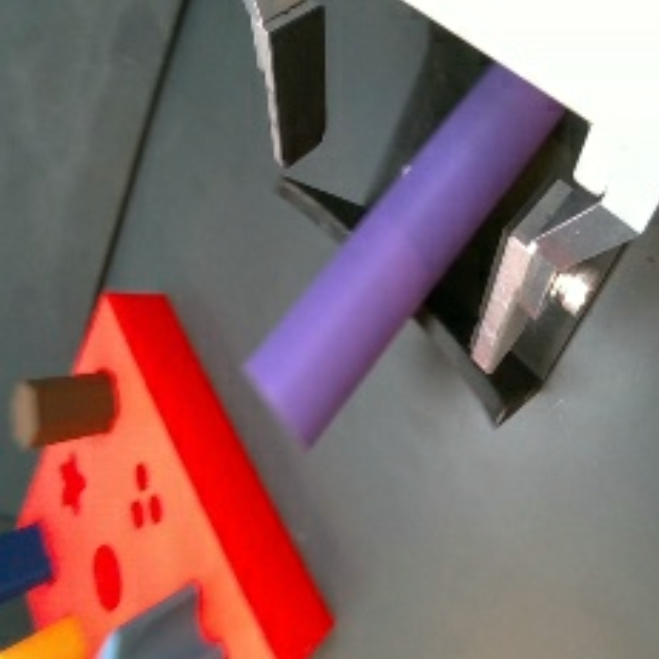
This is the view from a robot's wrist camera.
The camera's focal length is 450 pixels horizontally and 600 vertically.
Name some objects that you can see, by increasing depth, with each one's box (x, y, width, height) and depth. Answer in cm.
- purple cylinder: [242, 66, 320, 379], 15.8 cm
- brown peg: [11, 374, 106, 74], 27.7 cm

